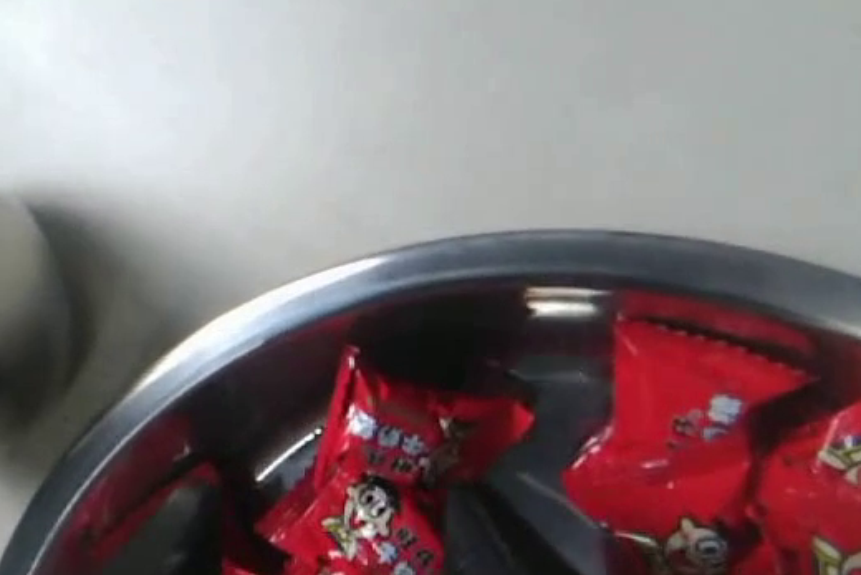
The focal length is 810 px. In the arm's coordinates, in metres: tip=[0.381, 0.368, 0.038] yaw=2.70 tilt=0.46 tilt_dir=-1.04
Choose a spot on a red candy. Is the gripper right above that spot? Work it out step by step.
Red candy: at (368, 559)
Spot straight below the gripper: (401, 477)
Error right in the image: about -0.006 m
Error up in the image: about -0.017 m
Image right, in the arm's axes = (cos(yaw), sin(yaw)) = (cos(2.70), sin(2.70)) = (-0.904, 0.427)
Image up, in the arm's axes = (-sin(yaw), cos(yaw)) = (-0.427, -0.904)
Move = error right * image right + error up * image up = -0.006 * (-0.904, 0.427) + (-0.017) * (-0.427, -0.904) = (0.013, 0.013) m
Target = tip + move = (0.381, 0.368) + (0.013, 0.013) = (0.394, 0.381) m
Length of the move = sqrt(0.013^2 + 0.013^2) = 0.018 m
Lined up (within 0.02 m)? 0.018 < 0.02, so yes
